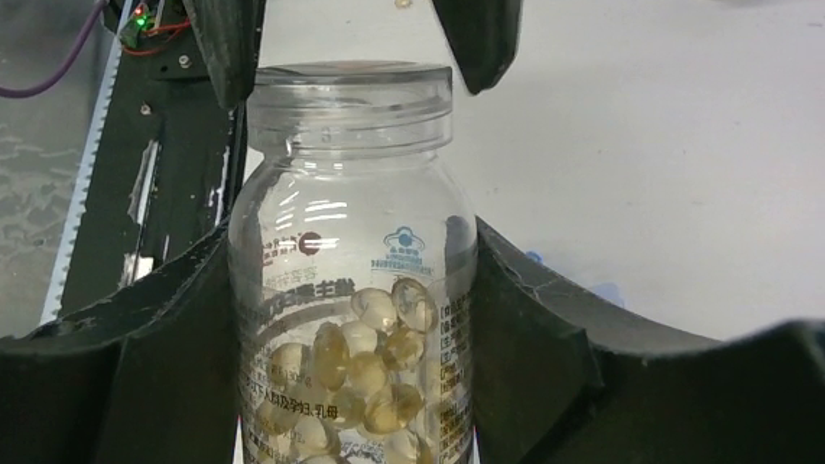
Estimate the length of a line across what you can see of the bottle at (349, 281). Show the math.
Physical size ≈ 4.4 cm
Endpoints: (231, 281), (471, 281)
Size in the image = 471 − 231 = 240 px
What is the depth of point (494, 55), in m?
0.106
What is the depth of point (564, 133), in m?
0.416
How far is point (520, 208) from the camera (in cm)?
39.5
